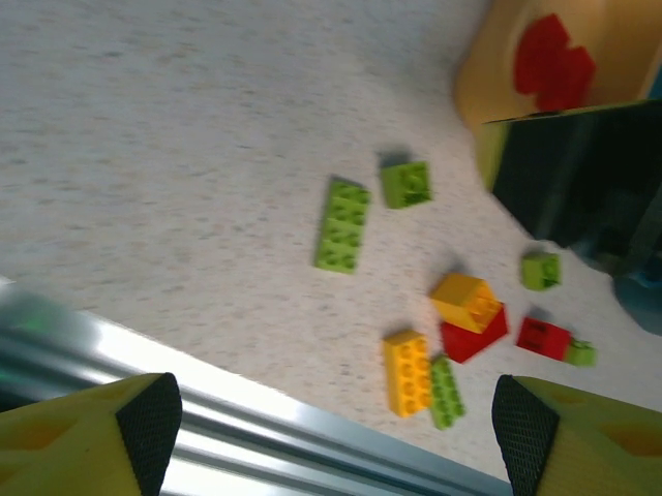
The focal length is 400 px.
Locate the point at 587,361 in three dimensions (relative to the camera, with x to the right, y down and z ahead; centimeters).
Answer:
(27.2, 12.1, 42.3)

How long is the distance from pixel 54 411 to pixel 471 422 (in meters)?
0.398

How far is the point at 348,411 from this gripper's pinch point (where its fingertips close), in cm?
24.8

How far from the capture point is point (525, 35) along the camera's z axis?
13.79 inches

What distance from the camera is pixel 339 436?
32.1cm

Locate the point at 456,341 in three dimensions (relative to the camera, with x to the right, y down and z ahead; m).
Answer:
(0.109, 0.081, 0.347)

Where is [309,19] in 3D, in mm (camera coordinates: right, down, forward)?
(-14, -156, 273)

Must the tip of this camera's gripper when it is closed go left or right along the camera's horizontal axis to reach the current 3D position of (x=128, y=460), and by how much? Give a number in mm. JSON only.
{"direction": "left", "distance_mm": 38}

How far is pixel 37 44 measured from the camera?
0.673ft

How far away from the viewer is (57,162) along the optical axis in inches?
8.43

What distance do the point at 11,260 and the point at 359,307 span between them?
0.221 m

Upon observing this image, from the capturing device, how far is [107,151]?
22.4 cm

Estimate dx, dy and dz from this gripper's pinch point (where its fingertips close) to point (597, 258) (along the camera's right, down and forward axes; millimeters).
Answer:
(108, -30, 70)

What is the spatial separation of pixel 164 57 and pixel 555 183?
0.220 metres

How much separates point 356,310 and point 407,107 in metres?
0.165

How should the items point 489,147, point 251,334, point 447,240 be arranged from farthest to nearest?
point 447,240 → point 251,334 → point 489,147

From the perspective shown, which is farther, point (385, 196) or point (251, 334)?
point (385, 196)

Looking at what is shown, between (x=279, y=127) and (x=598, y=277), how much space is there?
1.388ft

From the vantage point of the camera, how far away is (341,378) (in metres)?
0.315

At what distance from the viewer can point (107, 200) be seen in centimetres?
22.7

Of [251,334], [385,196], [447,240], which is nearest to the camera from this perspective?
[251,334]

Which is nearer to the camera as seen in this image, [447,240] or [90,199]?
[90,199]

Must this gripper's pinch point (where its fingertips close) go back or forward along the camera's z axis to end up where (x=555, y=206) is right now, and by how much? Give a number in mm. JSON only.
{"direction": "forward", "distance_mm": 83}

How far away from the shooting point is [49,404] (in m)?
0.073

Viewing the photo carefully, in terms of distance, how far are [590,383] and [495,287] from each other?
0.744 feet

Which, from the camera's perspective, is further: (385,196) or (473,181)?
(473,181)

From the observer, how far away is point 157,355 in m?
0.249
